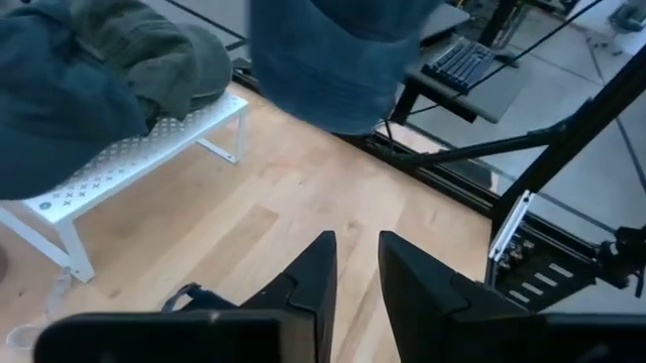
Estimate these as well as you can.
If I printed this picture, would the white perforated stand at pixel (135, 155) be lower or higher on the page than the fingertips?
Higher.

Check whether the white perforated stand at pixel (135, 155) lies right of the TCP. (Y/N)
N.

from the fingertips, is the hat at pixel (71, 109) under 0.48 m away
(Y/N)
Y.

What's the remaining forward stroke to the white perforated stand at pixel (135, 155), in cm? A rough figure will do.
30 cm.

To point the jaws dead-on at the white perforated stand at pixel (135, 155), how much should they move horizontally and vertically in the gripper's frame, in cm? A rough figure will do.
25 cm to the left, 5 cm down.

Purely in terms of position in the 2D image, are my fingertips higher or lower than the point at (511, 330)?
Higher.

